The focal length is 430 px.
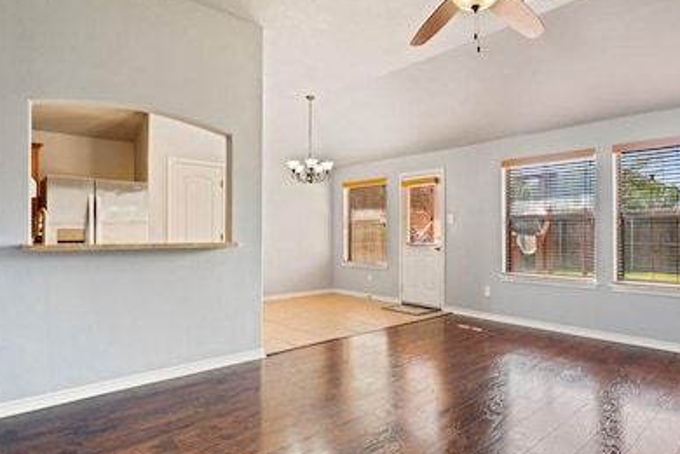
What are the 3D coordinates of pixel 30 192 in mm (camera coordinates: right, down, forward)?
(-1869, -208, 3115)

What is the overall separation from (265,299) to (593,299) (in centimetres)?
512

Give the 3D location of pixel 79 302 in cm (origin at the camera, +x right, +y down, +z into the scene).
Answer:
(-168, 52, 325)

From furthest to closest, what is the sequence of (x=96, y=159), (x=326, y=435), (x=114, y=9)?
(x=96, y=159)
(x=114, y=9)
(x=326, y=435)

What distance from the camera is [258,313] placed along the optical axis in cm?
399

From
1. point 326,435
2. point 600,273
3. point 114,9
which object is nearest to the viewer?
point 326,435

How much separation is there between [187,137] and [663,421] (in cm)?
540

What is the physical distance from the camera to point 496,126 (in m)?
4.96

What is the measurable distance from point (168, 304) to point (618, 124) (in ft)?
14.7

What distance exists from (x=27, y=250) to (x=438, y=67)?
3748 millimetres

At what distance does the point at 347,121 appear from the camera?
632 centimetres

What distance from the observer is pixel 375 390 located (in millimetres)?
3014

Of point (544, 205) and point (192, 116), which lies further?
point (544, 205)

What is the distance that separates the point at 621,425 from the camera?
2.18 meters

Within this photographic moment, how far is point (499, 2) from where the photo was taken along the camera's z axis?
2.21 m

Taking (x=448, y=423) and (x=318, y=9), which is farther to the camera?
(x=318, y=9)

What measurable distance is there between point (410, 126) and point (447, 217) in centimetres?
136

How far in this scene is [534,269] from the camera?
15.8 ft

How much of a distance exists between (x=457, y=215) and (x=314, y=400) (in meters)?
3.64

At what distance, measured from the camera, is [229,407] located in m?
2.90

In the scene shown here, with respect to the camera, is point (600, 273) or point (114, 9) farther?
point (600, 273)

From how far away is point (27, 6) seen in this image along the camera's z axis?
3.10 metres

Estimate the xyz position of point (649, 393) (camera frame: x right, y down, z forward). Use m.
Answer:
(2.15, 1.15, 2.56)
